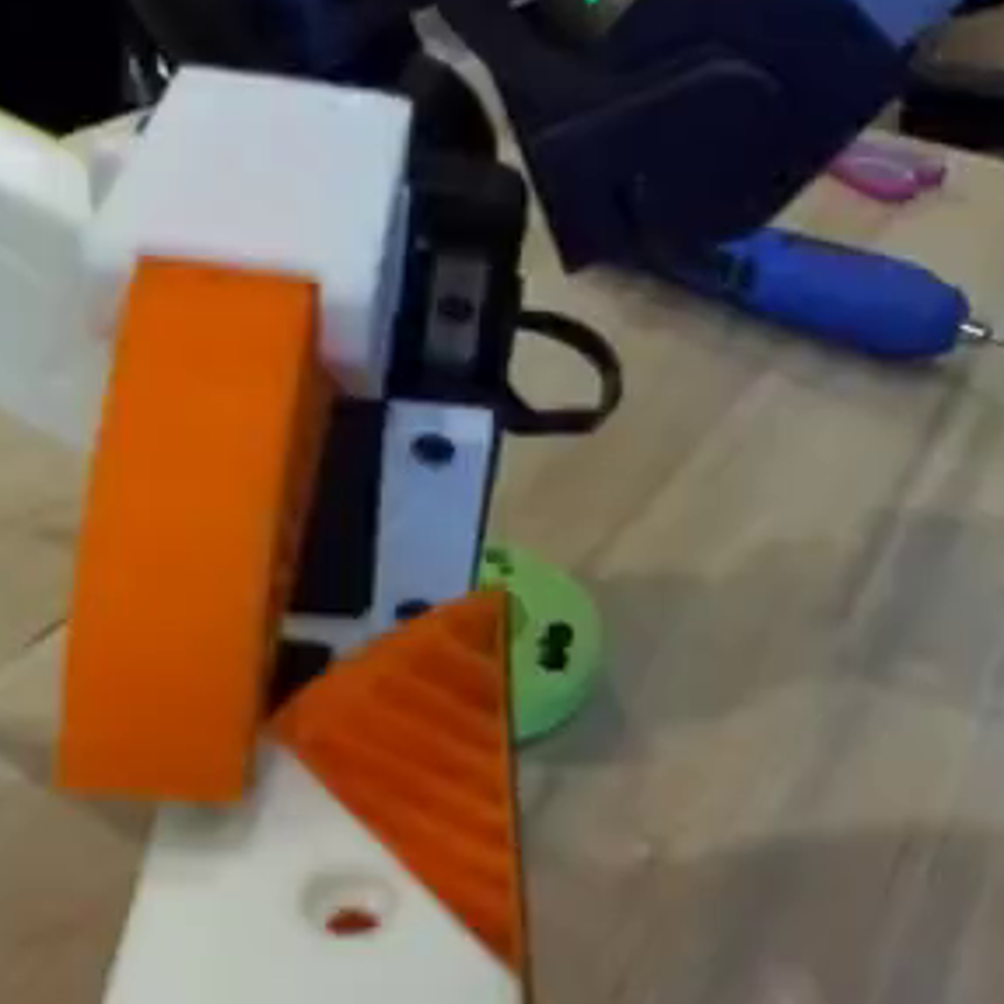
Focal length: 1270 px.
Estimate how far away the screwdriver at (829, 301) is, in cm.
60.2
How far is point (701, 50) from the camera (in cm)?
27.1
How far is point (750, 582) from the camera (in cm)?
48.2
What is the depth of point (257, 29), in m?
0.29
